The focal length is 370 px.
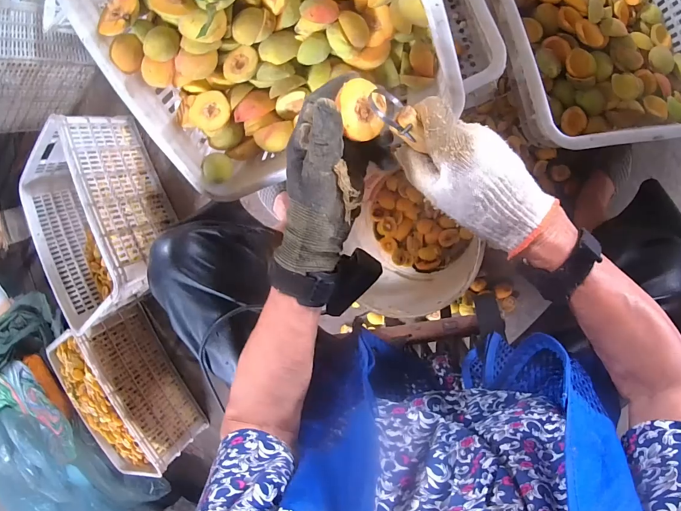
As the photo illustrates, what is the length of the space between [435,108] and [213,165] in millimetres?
306

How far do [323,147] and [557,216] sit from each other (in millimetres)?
187

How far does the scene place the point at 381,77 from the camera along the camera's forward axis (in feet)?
1.386

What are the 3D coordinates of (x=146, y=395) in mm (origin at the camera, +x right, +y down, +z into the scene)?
(-592, 414, 949)

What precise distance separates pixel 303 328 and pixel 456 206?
17.1 cm

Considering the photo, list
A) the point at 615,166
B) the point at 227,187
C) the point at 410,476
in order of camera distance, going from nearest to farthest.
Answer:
the point at 410,476 < the point at 227,187 < the point at 615,166

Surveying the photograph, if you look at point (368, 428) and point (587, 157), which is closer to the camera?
point (368, 428)

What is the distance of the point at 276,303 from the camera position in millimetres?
321

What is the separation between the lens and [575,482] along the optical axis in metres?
0.142

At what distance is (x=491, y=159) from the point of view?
0.245 m

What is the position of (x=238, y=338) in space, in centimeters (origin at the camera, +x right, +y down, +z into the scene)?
(-11.8, 9.5, 40.8)

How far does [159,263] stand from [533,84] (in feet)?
1.621

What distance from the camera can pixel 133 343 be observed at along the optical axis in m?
0.985

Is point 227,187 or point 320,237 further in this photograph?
point 227,187

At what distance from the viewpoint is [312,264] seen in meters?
0.307

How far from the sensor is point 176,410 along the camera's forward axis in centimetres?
102.9

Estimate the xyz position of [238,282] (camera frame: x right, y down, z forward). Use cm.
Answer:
(-11.8, 3.1, 41.7)

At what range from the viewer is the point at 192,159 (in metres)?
0.441

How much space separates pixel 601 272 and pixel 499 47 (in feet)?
0.945

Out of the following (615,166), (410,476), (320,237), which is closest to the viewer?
(410,476)

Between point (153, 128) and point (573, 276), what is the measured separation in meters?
0.458

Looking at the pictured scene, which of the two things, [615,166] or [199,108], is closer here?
[199,108]

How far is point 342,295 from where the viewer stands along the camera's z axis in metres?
0.360
